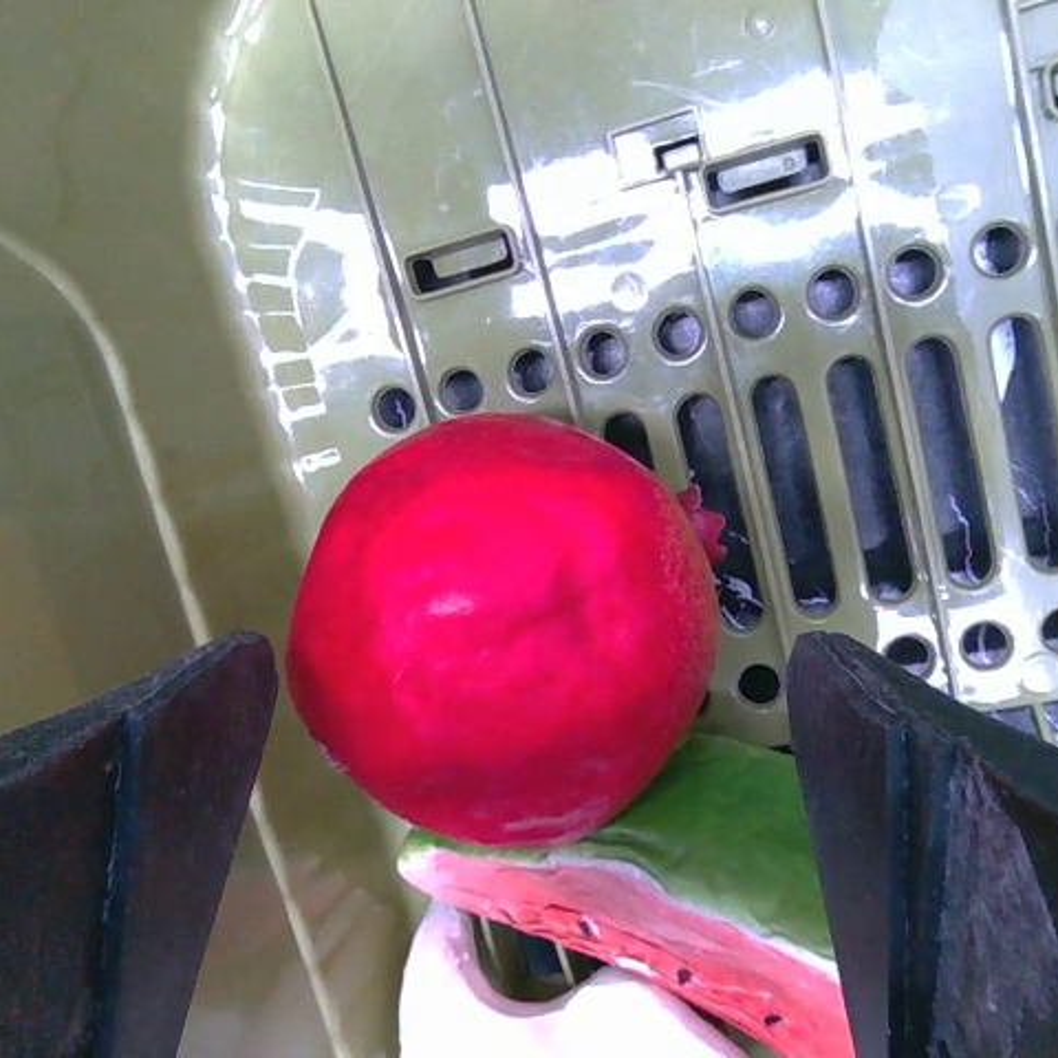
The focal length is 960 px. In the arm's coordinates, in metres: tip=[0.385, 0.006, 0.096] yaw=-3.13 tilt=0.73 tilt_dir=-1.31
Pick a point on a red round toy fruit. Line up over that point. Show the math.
Red round toy fruit: pixel (494, 618)
Spot straight below the gripper: (527, 648)
Offset right in the image ≈ -0.003 m
Offset up in the image ≈ 0.007 m
Image right, in the arm's axes = (cos(yaw), sin(yaw)) = (cos(-3.13), sin(-3.13)) = (-1.000, -0.012)
Image up, in the arm's axes = (-sin(yaw), cos(yaw)) = (0.012, -1.000)
Move = offset right × image right + offset up × image up = -0.003 × (-1.000, -0.012) + 0.007 × (0.012, -1.000) = (0.003, -0.007) m
Target = tip + move = (0.385, 0.006) + (0.003, -0.007) = (0.388, -0.001) m
Distance to move = √(0.003² + (-0.007)²) = 0.008 m
Lined up already (within 0.02 m)? 0.008 < 0.02, so yes
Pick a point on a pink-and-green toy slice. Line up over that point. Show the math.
Pink-and-green toy slice: pixel (616, 926)
Spot straight below the gripper: (527, 648)
Offset right in the image ≈ 0.008 m
Offset up in the image ≈ -0.067 m
Image right, in the arm's axes = (cos(yaw), sin(yaw)) = (cos(-3.13), sin(-3.13)) = (-1.000, -0.012)
Image up, in the arm's axes = (-sin(yaw), cos(yaw)) = (0.012, -1.000)
Move = offset right × image right + offset up × image up = 0.008 × (-1.000, -0.012) + (-0.067) × (0.012, -1.000) = (-0.009, 0.067) m
Target = tip + move = (0.385, 0.006) + (-0.009, 0.067) = (0.376, 0.073) m
Distance to move = √((-0.009)² + 0.067²) = 0.068 m
Lined up already (within 0.02 m)? 0.068 ≥ 0.02, so no
